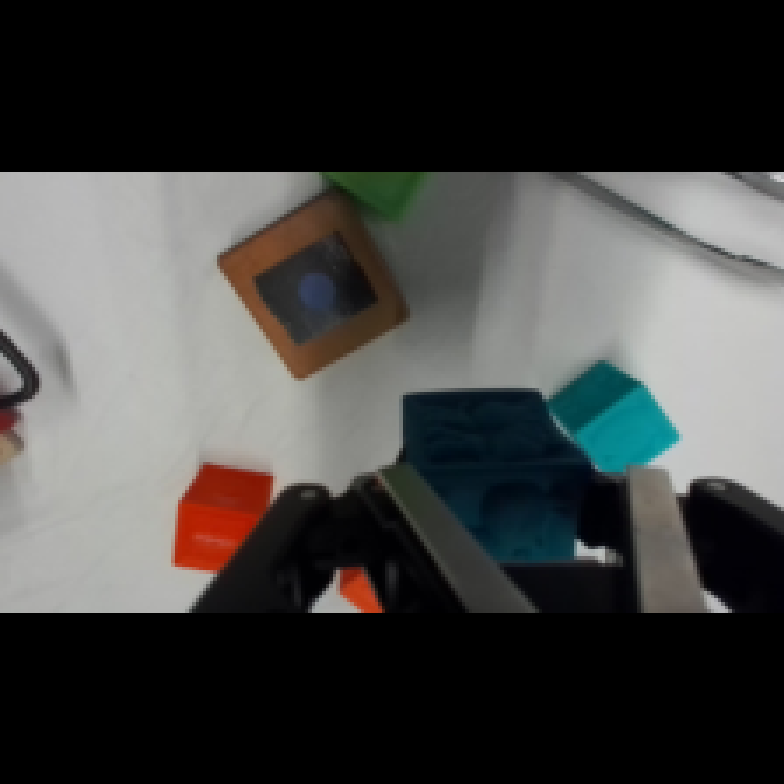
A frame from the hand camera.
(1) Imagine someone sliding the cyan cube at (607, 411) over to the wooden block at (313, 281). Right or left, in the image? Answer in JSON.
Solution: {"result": "left"}
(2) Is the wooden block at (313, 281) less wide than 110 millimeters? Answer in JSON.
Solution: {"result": true}
